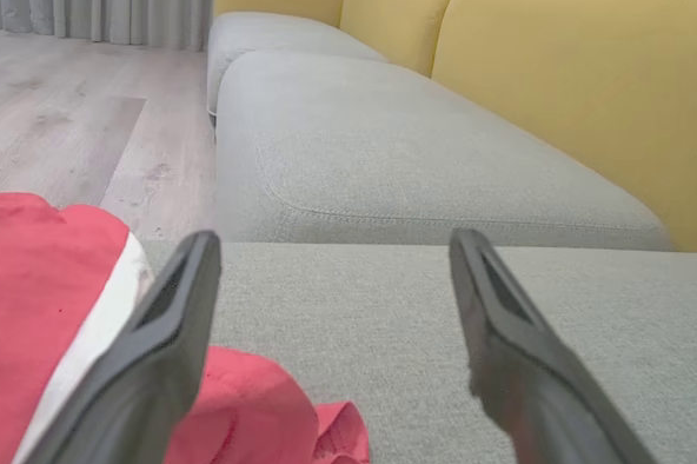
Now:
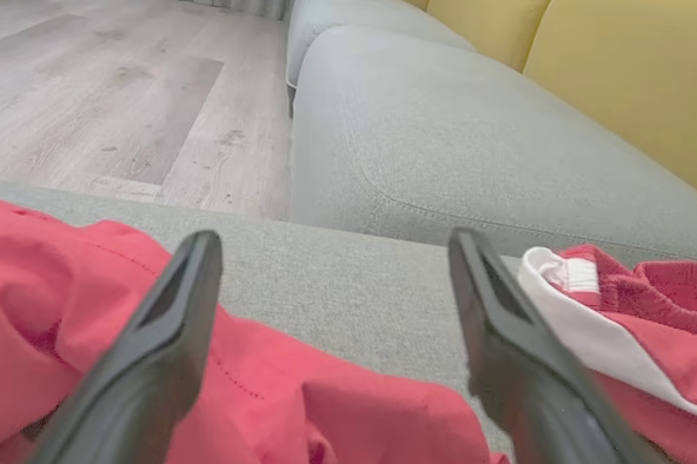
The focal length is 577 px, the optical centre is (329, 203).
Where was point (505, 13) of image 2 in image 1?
[409, 22]
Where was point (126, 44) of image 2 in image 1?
[43, 92]
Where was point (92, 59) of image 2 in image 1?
[8, 111]
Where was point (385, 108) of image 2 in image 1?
[290, 125]
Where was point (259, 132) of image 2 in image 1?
[186, 163]
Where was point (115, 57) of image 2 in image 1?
[33, 106]
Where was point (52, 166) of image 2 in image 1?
out of view
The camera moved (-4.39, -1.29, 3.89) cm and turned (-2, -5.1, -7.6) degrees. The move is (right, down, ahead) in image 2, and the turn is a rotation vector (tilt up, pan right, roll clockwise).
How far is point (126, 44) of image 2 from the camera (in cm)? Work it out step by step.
In image 1: (43, 92)
Lens distortion: small
With the camera's turn undone = (43, 92) rotated by (2, 5.1, 7.6) degrees = (120, 43)
Parallax in x = 120 - 126 = -6 px, too small to triangulate
Estimated depth ≈ 222.4 cm
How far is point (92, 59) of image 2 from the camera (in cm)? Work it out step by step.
In image 1: (8, 111)
Lens distortion: small
With the camera's turn undone = (8, 111) rotated by (2, 5.1, 7.6) degrees = (86, 58)
Parallax in x = 86 - 92 = -6 px, too small to triangulate
Estimated depth ≈ 194.9 cm
